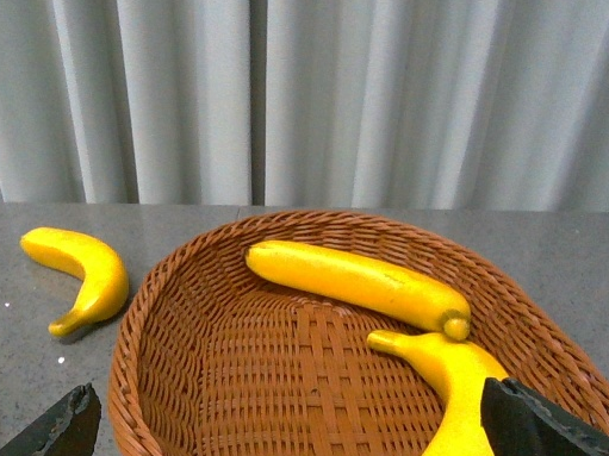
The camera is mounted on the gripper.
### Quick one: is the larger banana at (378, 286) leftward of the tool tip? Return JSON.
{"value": false}

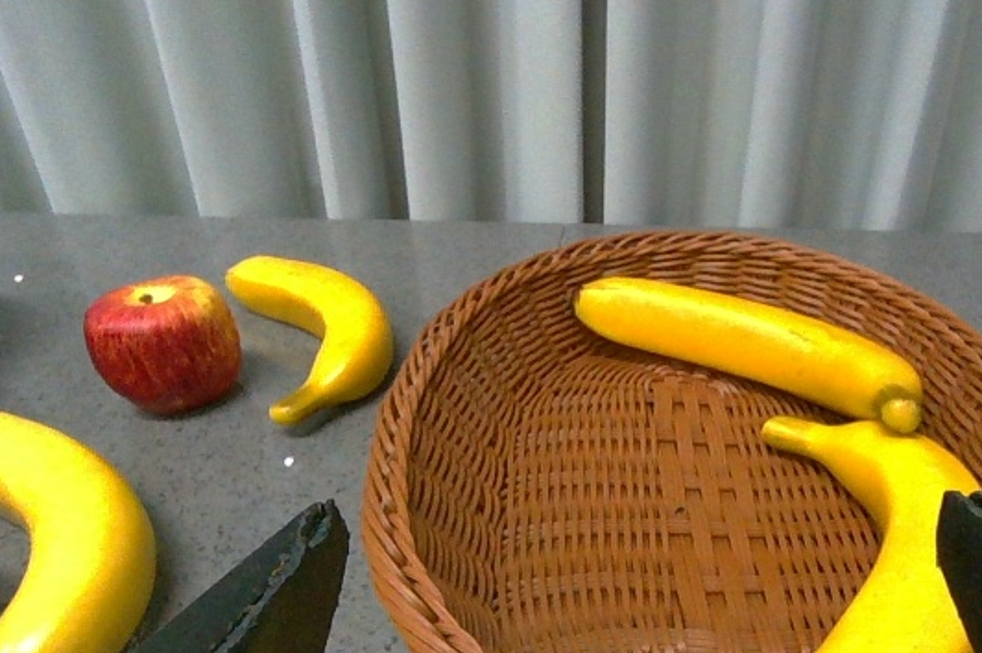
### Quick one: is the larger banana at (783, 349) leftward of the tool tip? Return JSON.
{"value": false}

